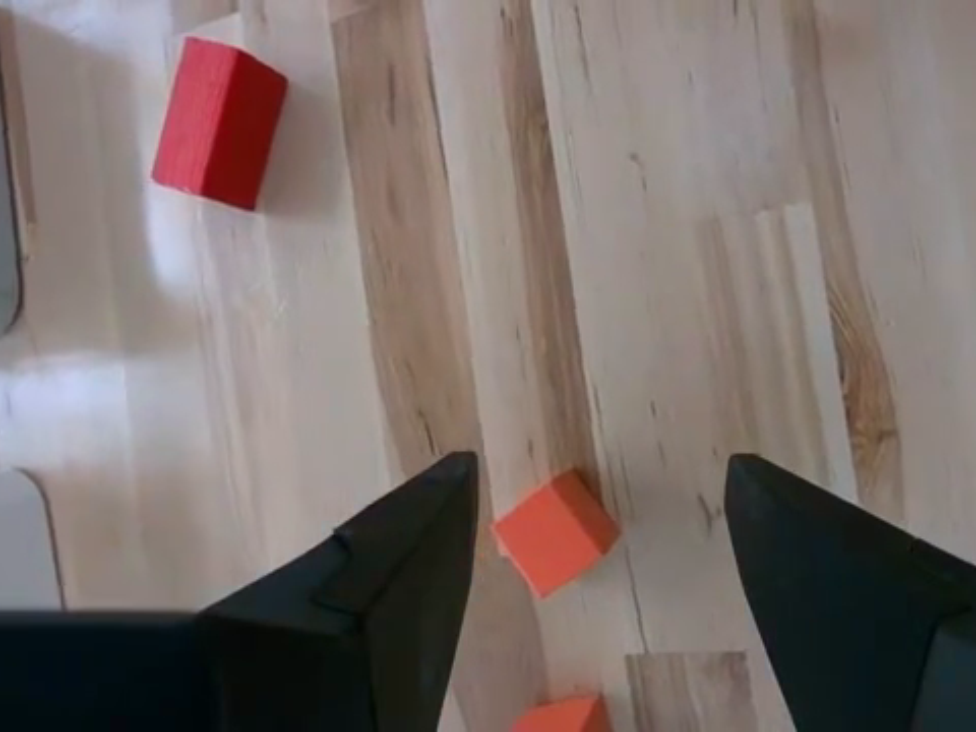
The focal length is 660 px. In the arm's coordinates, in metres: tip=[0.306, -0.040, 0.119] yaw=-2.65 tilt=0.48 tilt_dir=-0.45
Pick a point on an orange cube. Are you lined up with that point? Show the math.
Orange cube: at (554, 533)
Spot straight below the gripper: (690, 436)
Gap right in the image: about -0.042 m
Gap up in the image: about -0.032 m
Image right, in the arm's axes = (cos(yaw), sin(yaw)) = (cos(-2.65), sin(-2.65)) = (-0.882, -0.472)
Image up, in the arm's axes = (-sin(yaw), cos(yaw)) = (0.472, -0.882)
Move = gap right * image right + gap up * image up = -0.042 * (-0.882, -0.472) + (-0.032) * (0.472, -0.882) = (0.022, 0.048) m
New position = tip + move = (0.306, -0.040) + (0.022, 0.048) = (0.328, 0.008) m
Distance to move = sqrt(0.022^2 + 0.048^2) = 0.053 m
Lined up (within 0.02 m)? 0.053 >= 0.02, so no
